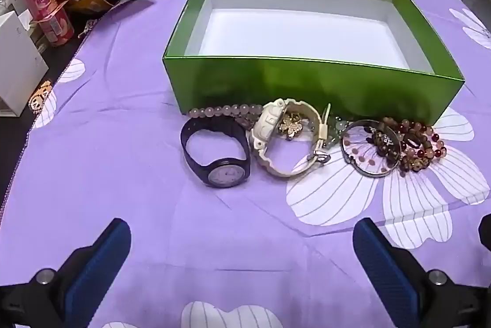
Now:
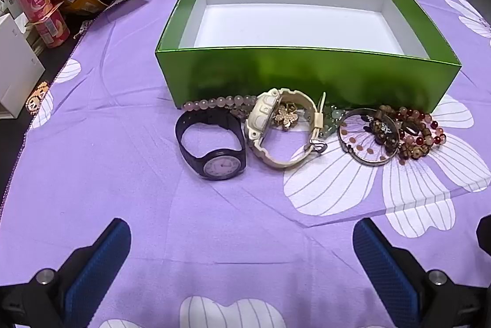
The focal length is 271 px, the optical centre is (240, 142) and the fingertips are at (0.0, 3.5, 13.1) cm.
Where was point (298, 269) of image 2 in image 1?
[297, 278]
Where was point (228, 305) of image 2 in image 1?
[229, 311]
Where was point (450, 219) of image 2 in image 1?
[447, 231]
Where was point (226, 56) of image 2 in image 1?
[232, 65]
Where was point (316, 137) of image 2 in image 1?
[320, 148]
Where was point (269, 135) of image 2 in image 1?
[273, 144]
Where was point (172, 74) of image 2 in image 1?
[178, 80]
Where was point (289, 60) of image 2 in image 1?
[294, 71]
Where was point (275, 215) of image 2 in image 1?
[277, 224]
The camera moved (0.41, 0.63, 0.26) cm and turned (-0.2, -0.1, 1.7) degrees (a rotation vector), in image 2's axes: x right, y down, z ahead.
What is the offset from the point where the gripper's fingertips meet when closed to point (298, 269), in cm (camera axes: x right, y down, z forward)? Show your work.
Match in image 1: (297, 278)
Lens distortion: too large to triangulate
Estimated depth ~ 17.7 cm
Right of the camera ~ 4.2 cm
Down from the camera ~ 9.2 cm
Offset = (right, down, depth) - fingertips = (4.2, 9.2, 17.7) - (0.0, 3.5, 13.1) = (4.2, 5.7, 4.6) cm
Would the fingertips close on that exact spot? no
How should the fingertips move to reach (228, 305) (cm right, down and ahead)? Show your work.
Match in image 1: (229, 311)
Lens distortion: too large to triangulate
Estimated depth ~ 16.6 cm
Right of the camera ~ -0.8 cm
Down from the camera ~ 11.5 cm
Offset = (right, down, depth) - fingertips = (-0.8, 11.5, 16.6) - (0.0, 3.5, 13.1) = (-0.8, 8.0, 3.5) cm
Would the fingertips close on that exact spot? no
